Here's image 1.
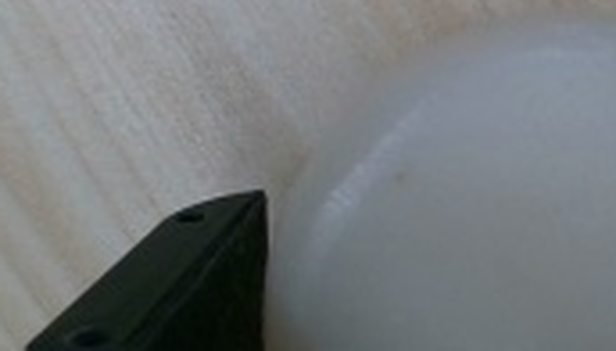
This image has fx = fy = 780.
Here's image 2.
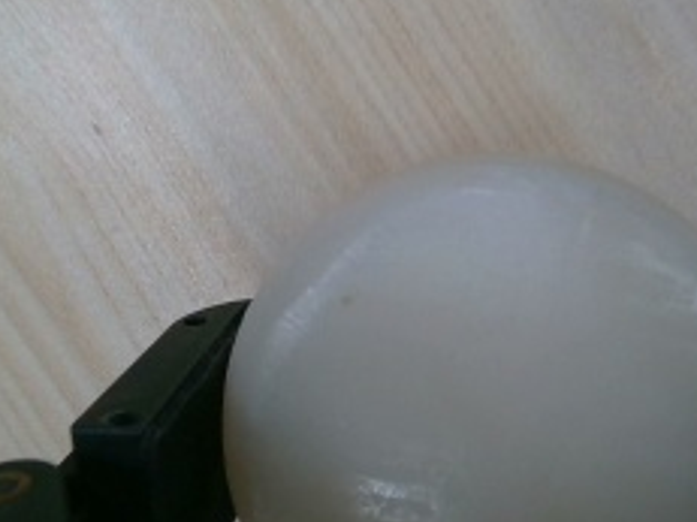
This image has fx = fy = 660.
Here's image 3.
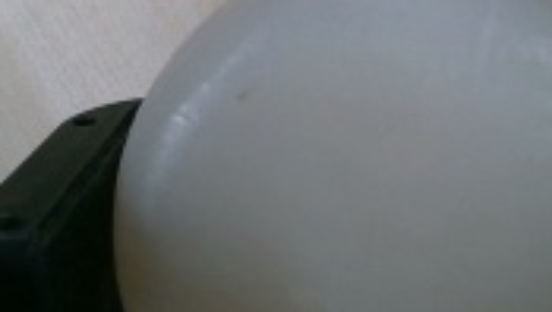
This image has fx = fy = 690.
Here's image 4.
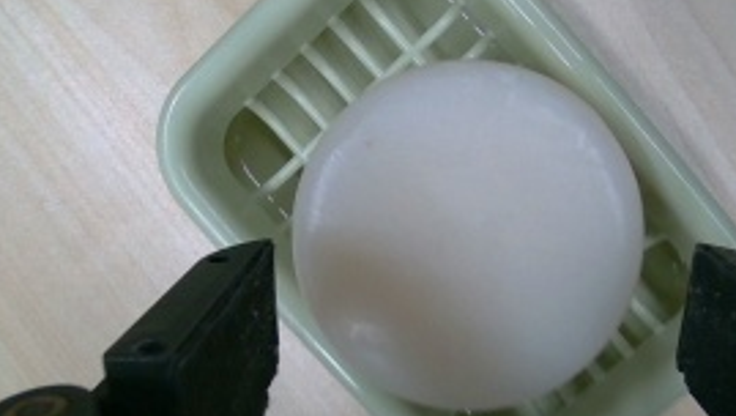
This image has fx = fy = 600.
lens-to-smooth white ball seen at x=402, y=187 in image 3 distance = 2.8 inches
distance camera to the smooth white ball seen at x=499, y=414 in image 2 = 2.7 inches
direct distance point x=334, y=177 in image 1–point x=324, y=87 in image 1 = 1.4 inches
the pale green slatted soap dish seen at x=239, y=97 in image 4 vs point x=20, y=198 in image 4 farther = point x=20, y=198 in image 4
